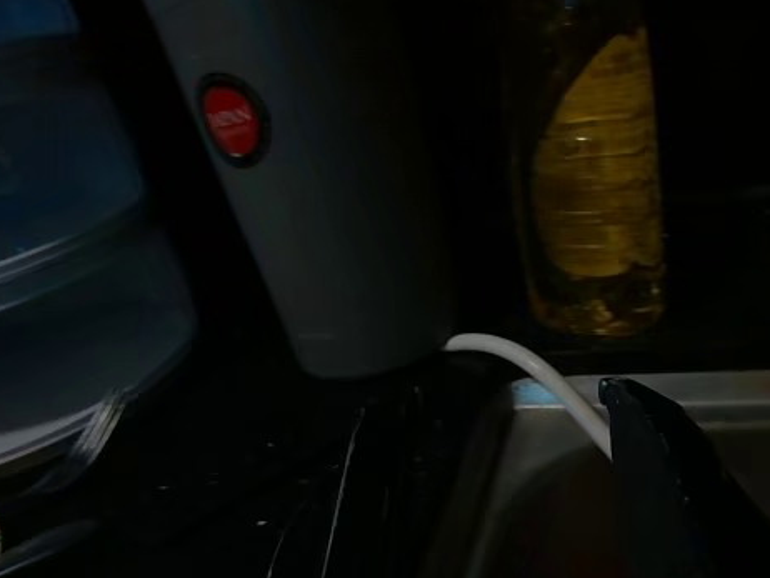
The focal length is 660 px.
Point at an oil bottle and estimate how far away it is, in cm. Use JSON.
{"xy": [579, 105], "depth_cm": 34.6}
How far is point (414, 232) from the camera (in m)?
0.366
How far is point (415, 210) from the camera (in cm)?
36.5
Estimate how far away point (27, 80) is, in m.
0.353
